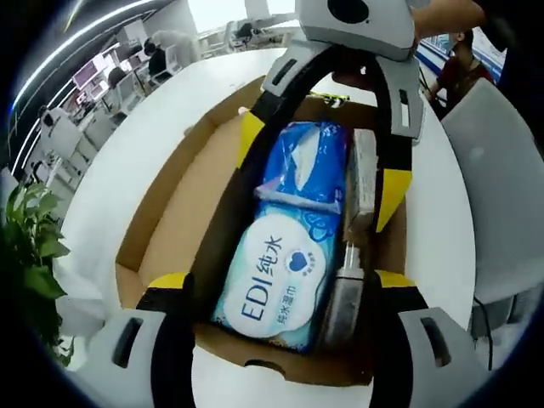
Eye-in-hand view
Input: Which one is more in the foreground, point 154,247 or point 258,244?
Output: point 258,244
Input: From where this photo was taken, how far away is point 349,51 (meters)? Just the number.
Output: 0.089
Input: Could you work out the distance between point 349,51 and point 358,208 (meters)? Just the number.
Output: 0.137
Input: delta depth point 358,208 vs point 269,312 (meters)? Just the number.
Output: 0.038
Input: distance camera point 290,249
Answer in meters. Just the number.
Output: 0.143
